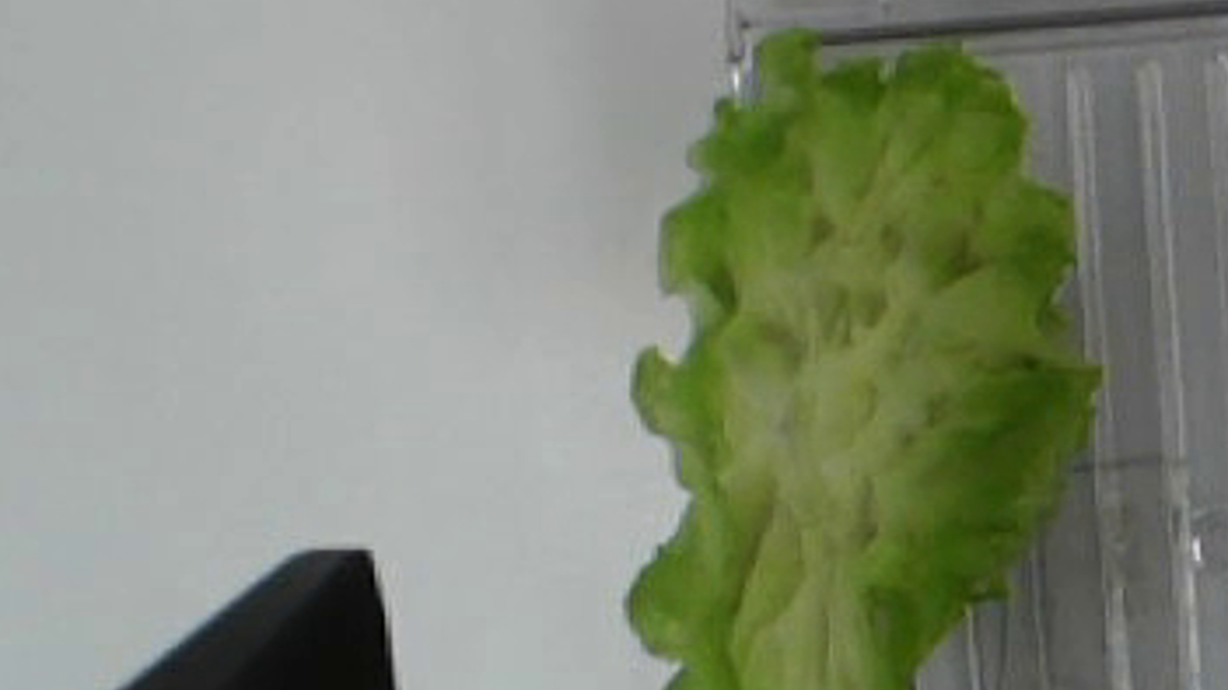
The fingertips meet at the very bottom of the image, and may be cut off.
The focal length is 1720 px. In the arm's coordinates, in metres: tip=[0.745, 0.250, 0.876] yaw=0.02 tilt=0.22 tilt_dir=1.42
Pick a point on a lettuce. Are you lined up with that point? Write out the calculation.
Lettuce: at (872, 404)
Where the gripper would land: (827, 342)
Offset right in the image ≈ 0.008 m
Offset up in the image ≈ -0.013 m
Image right, in the arm's axes = (cos(yaw), sin(yaw)) = (cos(0.02), sin(0.02)) = (1.000, 0.020)
Image up, in the arm's axes = (-sin(yaw), cos(yaw)) = (-0.020, 1.000)
Move = offset right × image right + offset up × image up = 0.008 × (1.000, 0.020) + (-0.013) × (-0.020, 1.000) = (0.008, -0.013) m
New position = tip + move = (0.745, 0.250) + (0.008, -0.013) = (0.753, 0.237) m
Distance to move = √(0.008² + (-0.013)²) = 0.015 m
Lined up (within 0.02 m)? 0.015 < 0.02, so yes
